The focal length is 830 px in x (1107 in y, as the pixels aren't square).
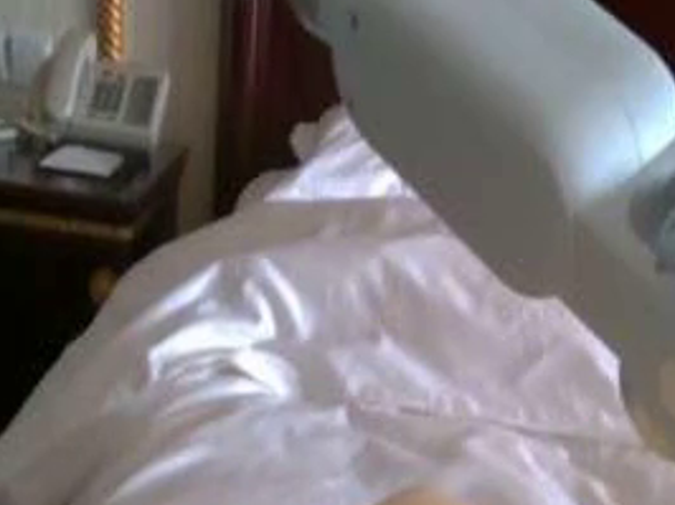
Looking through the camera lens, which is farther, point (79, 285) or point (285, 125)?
point (285, 125)

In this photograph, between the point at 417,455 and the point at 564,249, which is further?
the point at 417,455

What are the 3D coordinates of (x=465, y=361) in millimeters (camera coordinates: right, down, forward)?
(119, 76, 753)

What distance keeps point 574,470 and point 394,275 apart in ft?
0.719

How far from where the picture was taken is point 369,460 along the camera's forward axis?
64.0cm

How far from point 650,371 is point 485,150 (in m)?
0.104

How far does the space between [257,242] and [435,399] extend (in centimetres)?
23.1

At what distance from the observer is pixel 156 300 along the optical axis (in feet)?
2.553

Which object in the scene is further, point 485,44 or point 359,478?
point 359,478

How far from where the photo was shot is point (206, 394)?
705mm

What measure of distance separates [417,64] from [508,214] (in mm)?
69

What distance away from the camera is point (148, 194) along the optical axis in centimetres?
133.0

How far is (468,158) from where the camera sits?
38.5 centimetres

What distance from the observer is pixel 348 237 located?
32.32 inches

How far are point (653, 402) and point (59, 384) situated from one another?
0.585 metres

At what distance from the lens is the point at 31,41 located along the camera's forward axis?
1741mm

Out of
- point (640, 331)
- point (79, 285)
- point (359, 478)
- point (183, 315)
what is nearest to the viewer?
point (640, 331)

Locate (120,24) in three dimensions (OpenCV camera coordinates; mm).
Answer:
(-422, -330, 1721)

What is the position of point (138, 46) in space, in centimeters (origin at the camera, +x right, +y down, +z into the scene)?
(-39.1, -30.0, 173.2)

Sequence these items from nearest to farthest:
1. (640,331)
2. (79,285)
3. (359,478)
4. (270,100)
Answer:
(640,331), (359,478), (79,285), (270,100)

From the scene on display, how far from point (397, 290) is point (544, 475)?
200 mm

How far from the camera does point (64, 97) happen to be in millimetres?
1474

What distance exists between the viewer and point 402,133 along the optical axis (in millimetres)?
418
